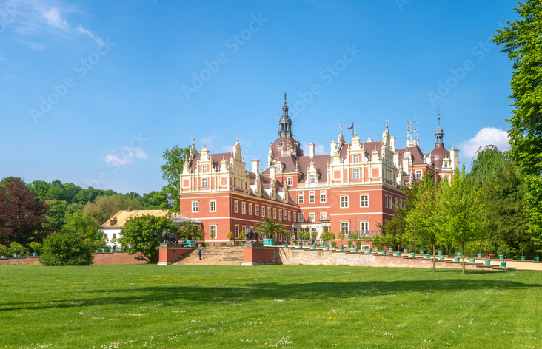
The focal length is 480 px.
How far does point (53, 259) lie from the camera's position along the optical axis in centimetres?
3932

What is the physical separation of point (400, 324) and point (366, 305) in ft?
9.91

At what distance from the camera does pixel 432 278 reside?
24871mm

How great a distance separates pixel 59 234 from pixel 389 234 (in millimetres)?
31547

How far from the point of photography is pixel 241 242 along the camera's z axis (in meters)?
56.4

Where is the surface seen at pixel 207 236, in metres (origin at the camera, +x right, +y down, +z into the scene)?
(-8.01, 7.84, 59.89)

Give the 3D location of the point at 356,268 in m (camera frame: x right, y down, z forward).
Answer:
(6.77, 7.43, 37.47)

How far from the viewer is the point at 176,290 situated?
1652 centimetres

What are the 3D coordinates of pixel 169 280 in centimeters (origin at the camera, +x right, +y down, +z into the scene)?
(-448, 471, 2088)

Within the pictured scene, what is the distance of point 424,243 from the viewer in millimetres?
40654

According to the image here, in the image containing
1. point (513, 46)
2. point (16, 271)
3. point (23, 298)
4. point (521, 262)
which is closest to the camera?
point (23, 298)

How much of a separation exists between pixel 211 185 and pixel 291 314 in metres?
50.4

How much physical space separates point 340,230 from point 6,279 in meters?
46.4

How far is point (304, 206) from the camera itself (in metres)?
76.6

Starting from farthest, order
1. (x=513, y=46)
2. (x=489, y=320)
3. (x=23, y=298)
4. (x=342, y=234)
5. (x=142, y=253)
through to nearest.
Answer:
(x=342, y=234) > (x=142, y=253) > (x=513, y=46) > (x=23, y=298) > (x=489, y=320)

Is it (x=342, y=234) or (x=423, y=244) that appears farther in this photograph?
(x=342, y=234)

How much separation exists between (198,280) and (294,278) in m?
5.11

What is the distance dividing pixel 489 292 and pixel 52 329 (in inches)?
586

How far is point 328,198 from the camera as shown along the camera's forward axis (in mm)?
75164

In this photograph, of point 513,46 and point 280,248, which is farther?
point 280,248

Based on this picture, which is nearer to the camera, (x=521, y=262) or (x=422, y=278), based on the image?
(x=422, y=278)

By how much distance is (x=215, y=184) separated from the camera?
6067cm

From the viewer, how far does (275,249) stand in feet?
156
